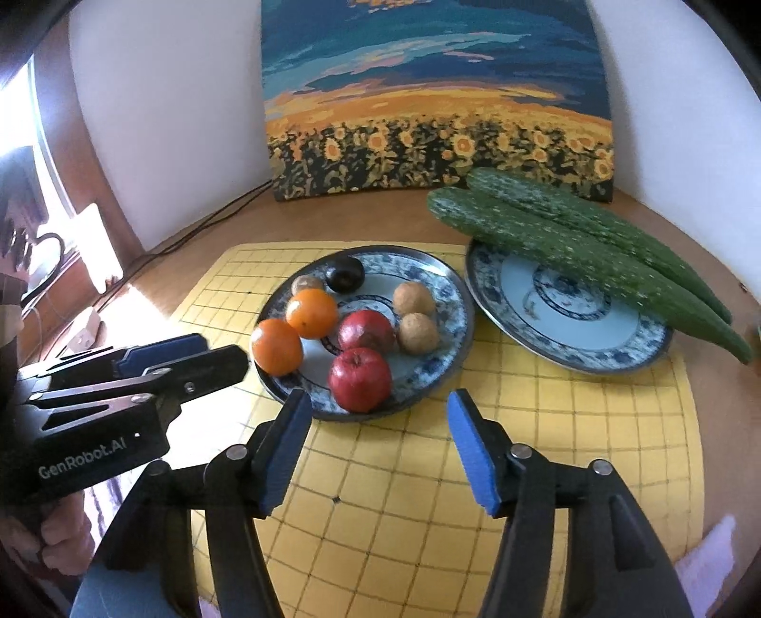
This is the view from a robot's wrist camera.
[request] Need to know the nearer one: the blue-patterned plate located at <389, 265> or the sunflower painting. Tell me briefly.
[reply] The blue-patterned plate, I think.
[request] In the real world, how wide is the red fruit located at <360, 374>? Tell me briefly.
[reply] Around 1.2 inches across.
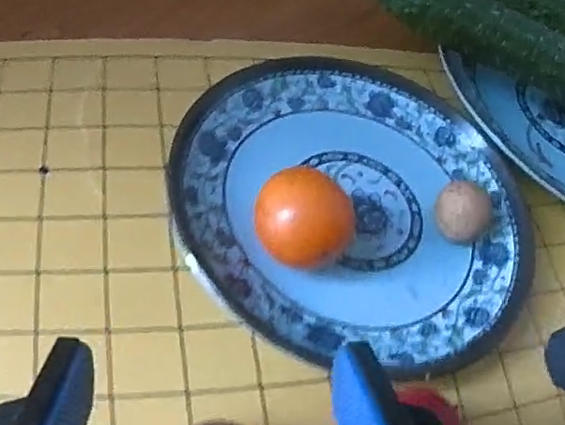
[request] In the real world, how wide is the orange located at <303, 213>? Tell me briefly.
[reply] Around 1.3 inches across.
